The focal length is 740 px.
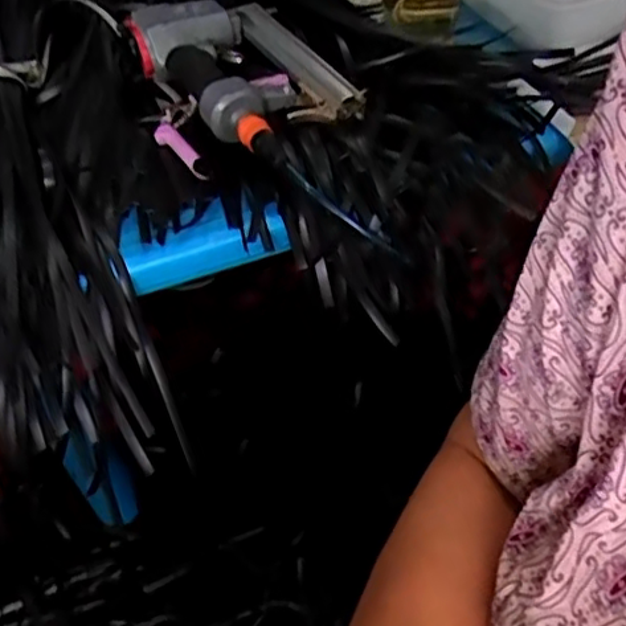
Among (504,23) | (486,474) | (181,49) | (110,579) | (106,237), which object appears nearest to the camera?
(486,474)

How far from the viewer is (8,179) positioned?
66.6 centimetres

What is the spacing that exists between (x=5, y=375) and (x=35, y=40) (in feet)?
1.18

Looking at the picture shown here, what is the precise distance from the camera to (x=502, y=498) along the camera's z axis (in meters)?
0.34

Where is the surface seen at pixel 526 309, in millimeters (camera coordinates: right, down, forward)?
(86, -2, 299)

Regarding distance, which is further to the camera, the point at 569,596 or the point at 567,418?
the point at 567,418

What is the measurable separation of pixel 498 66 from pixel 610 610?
588 mm

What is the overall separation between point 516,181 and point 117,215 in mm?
351

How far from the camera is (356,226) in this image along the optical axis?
60.7 centimetres

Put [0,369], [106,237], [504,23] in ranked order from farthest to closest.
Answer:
[504,23], [106,237], [0,369]

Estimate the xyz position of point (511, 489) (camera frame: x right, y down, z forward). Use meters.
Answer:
(0.091, 0.081, 0.340)

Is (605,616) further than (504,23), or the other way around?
(504,23)

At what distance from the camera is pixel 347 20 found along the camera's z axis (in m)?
0.82

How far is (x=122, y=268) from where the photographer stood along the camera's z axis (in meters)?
0.61

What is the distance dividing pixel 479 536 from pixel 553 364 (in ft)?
0.32

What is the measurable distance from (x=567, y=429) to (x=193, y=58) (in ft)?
1.97

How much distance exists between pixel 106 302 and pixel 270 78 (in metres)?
0.27

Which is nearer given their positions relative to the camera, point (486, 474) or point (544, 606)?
point (544, 606)

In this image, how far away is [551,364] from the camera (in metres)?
0.28

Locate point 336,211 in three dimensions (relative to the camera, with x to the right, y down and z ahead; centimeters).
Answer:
(2.0, -8.4, 61.0)

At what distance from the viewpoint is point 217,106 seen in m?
0.65

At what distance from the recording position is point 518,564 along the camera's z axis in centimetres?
28.5

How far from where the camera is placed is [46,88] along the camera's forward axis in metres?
0.75
